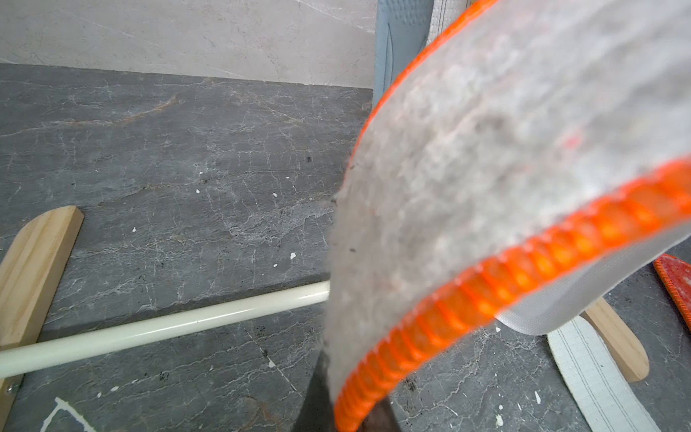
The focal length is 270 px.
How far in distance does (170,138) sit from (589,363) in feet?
1.44

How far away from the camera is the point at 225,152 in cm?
29.8

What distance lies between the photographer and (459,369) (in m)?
0.20

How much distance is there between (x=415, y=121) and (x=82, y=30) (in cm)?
49.7

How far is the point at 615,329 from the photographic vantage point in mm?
225

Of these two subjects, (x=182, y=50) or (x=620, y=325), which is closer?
(x=620, y=325)

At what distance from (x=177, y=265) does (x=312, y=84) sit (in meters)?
0.34

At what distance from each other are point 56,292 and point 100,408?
0.283 ft

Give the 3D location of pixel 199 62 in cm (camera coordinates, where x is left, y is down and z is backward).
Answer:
(21.3, -20.9, -38.3)

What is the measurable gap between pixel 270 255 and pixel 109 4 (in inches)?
14.76

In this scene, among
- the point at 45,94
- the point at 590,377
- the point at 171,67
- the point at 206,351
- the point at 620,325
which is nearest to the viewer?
the point at 206,351

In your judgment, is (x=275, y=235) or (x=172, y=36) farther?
(x=172, y=36)

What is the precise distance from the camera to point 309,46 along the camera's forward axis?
1.323 ft

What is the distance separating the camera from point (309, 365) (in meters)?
0.19

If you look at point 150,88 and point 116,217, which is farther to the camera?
point 150,88

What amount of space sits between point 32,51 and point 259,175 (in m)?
0.35

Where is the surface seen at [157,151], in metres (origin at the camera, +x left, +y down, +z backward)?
(0.200, -0.065, -0.284)

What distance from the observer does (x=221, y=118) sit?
0.33 m

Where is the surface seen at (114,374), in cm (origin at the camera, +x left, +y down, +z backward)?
(14.1, 9.0, -16.9)

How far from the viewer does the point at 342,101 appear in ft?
1.32

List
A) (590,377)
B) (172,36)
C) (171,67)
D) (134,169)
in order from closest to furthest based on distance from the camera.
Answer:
(590,377)
(134,169)
(172,36)
(171,67)

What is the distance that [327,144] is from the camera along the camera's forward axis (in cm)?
33.5

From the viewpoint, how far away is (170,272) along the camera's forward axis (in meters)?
0.21
